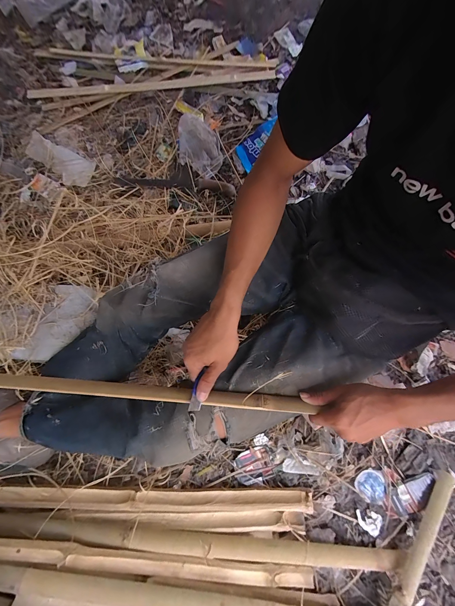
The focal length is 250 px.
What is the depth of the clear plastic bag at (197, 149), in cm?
85.1
